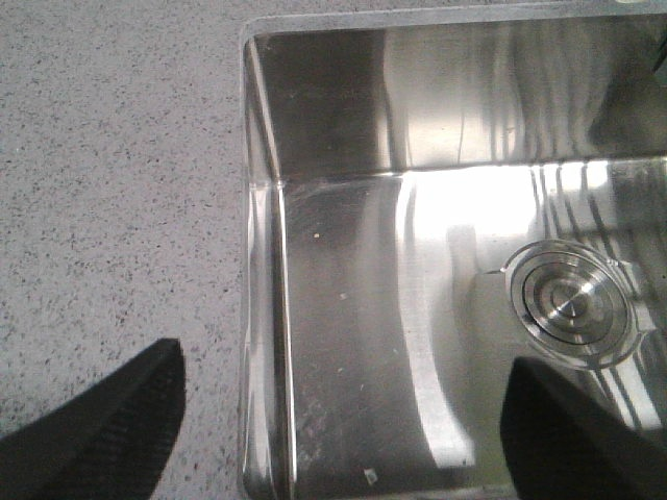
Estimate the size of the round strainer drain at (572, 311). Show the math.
True size ≈ 12.7 cm
Opposite edges: (549, 241), (590, 365)
Size in pixels = √((590 - 549)² + (365 - 241)²) = 131 px
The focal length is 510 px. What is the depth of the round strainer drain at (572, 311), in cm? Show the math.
Depth = focal length × true size / size in pixels = 510 × 12.7 / 131 = 49.4 cm
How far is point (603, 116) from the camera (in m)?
0.519
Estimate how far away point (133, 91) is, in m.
0.358
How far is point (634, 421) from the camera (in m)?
0.448
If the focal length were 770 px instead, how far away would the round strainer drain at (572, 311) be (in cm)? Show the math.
Depth = focal length × true size / size in pixels = 770 × 12.7 / 131 = 74.6 cm
